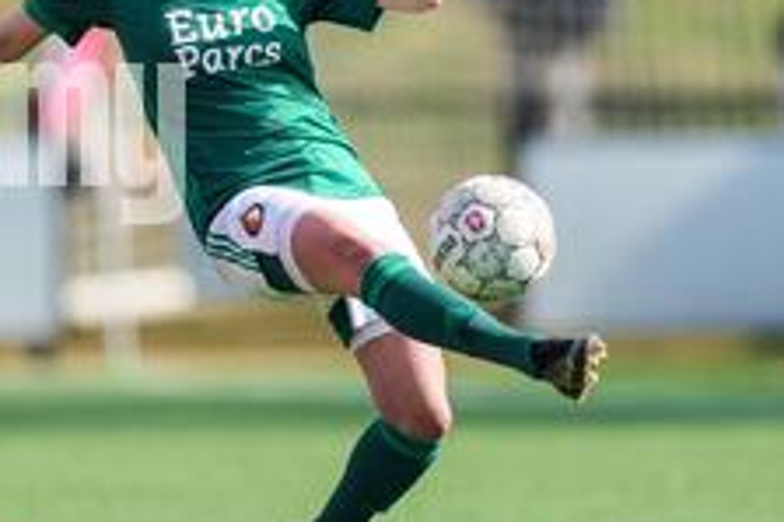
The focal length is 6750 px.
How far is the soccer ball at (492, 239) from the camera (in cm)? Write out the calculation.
Endpoints: (492, 174), (492, 304)
True span ~ 29.9 cm
Span in the image = 304 - 174 = 130 px
Distance = focal length * true span / span in the image = 6750 * 29.9 / 130 = 1552.5 cm
